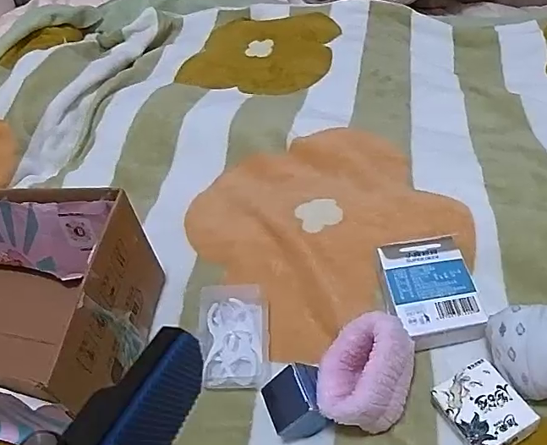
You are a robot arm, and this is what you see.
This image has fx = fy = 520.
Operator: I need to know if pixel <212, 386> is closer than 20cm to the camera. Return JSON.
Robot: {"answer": false}
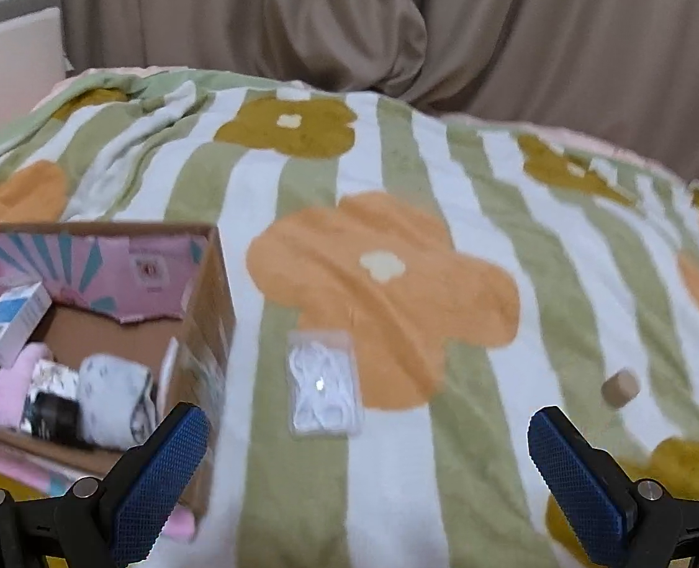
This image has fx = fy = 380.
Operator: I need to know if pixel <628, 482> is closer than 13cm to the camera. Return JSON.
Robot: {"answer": true}
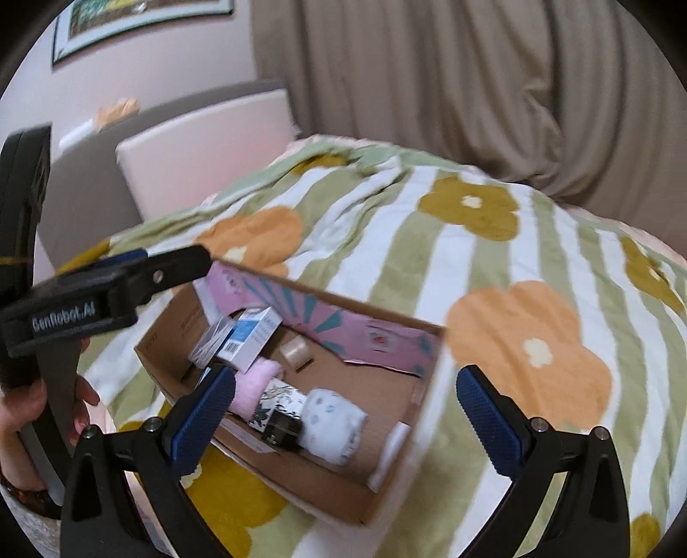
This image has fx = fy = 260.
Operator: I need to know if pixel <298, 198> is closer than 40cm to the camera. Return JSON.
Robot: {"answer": false}
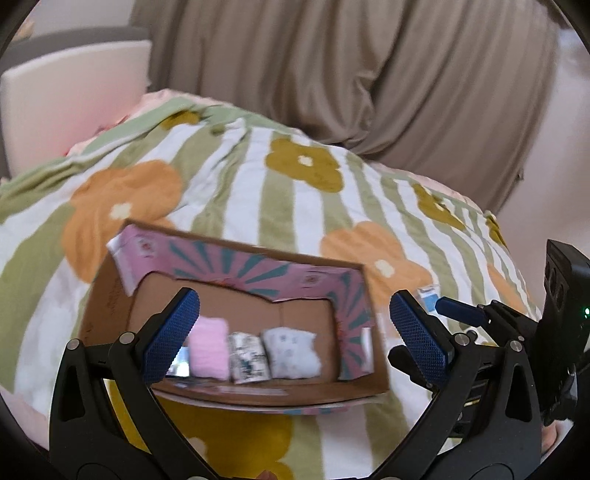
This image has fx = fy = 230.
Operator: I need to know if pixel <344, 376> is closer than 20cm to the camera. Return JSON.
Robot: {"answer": false}
